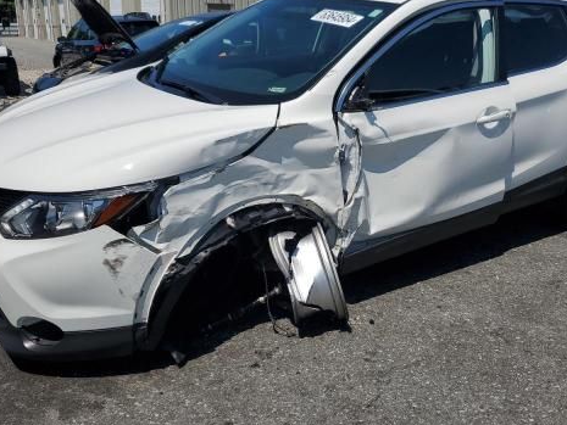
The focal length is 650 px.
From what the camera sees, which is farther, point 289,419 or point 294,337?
point 294,337

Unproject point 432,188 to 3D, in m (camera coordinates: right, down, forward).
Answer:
(0.81, -0.13, 3.52)

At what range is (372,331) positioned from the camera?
3365 mm

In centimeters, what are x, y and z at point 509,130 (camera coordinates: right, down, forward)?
(133, -48, 378)

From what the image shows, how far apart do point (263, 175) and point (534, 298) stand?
1.85m

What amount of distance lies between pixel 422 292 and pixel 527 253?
3.46ft

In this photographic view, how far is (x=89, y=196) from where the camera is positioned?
2.62 metres

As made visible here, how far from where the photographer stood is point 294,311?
3168mm

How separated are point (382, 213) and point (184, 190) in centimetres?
111

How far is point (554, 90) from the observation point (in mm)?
4037

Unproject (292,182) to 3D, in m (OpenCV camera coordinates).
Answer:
(0.04, -0.14, 3.05)

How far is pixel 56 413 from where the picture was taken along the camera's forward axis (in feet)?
9.07

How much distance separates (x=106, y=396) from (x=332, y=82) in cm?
175

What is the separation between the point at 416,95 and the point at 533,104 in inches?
37.3

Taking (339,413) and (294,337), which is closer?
(339,413)

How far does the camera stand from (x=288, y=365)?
3.08 m

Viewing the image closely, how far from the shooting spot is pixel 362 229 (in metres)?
3.32

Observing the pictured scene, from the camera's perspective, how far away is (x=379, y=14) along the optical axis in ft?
11.3

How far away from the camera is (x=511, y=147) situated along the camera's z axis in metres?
3.84

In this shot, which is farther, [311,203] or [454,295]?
[454,295]

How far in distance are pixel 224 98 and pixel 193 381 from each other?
4.38ft
